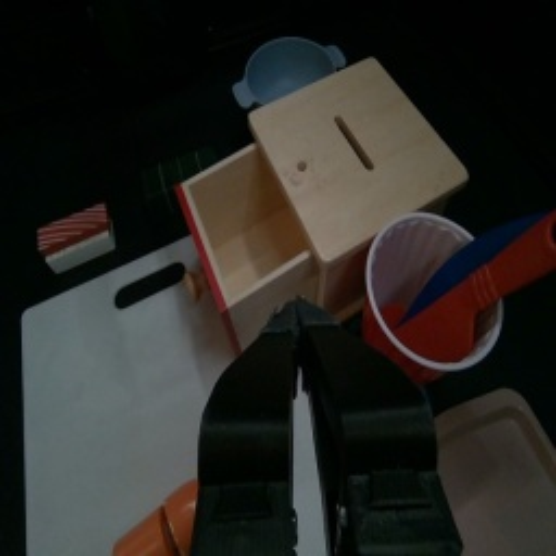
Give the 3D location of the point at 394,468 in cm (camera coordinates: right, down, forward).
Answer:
(2.4, 3.0, 7.1)

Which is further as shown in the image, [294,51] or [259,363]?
[294,51]

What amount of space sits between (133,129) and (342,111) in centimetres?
32.6

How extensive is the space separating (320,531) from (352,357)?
0.22 m

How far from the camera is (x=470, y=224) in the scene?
407mm

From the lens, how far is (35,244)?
40.9 centimetres

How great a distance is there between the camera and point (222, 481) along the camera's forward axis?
0.07m

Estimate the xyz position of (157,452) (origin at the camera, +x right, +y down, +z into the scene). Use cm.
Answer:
(-10.8, 11.8, 30.1)

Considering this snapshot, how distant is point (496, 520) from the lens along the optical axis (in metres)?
0.27

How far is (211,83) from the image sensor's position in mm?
540

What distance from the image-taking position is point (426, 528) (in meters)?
0.06

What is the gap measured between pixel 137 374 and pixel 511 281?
31.6 cm

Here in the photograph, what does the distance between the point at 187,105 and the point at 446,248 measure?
0.41 metres

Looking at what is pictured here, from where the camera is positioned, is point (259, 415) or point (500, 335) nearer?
point (259, 415)

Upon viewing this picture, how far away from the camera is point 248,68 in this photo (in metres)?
0.46

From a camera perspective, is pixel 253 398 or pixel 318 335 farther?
pixel 318 335

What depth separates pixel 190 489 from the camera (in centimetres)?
25.0

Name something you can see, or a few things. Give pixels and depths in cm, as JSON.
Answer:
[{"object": "white mat", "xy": [109, 426], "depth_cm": 31.2}]
